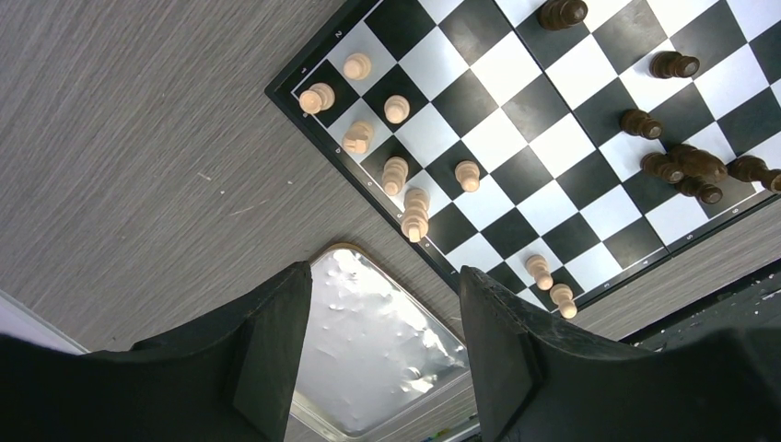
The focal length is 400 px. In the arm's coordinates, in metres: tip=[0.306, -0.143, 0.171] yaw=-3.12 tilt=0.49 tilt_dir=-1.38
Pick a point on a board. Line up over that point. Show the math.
Board: pixel (518, 91)
Spot straight below the gripper: (399, 184)
Gap right in the image ≈ 0.073 m
Gap up in the image ≈ 0.054 m
Image right, in the arm's axes = (cos(yaw), sin(yaw)) = (cos(-3.12), sin(-3.12)) = (-1.000, -0.022)
Image up, in the arm's axes = (-sin(yaw), cos(yaw)) = (0.022, -1.000)
Move = gap right * image right + gap up * image up = 0.073 * (-1.000, -0.022) + 0.054 * (0.022, -1.000) = (-0.072, -0.056) m
New position = tip + move = (0.306, -0.143) + (-0.072, -0.056) = (0.234, -0.199) m
Length of the move = sqrt((-0.072)^2 + (-0.056)^2) = 0.091 m
Lined up to begin with (within 0.02 m)? 0.091 >= 0.02, so no
